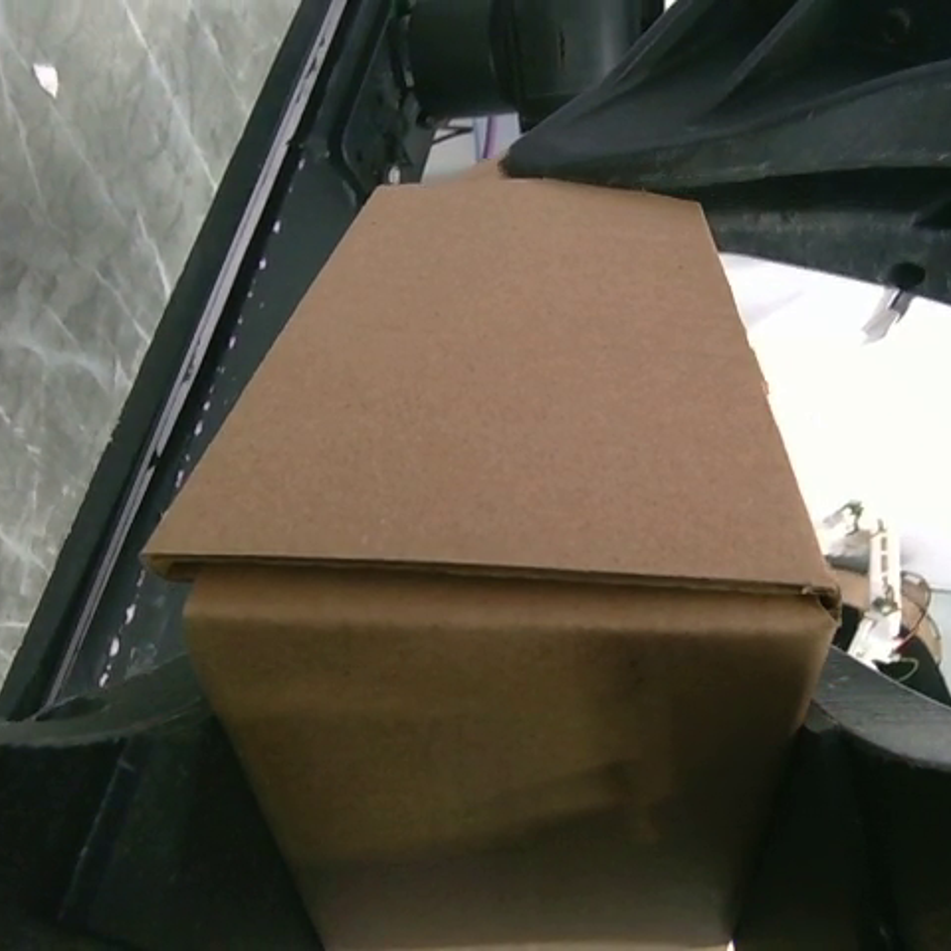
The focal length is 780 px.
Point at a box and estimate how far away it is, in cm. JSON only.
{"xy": [516, 603], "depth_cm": 6.6}
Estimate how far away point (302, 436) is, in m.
0.079
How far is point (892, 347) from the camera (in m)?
1.291
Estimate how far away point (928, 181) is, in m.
0.151
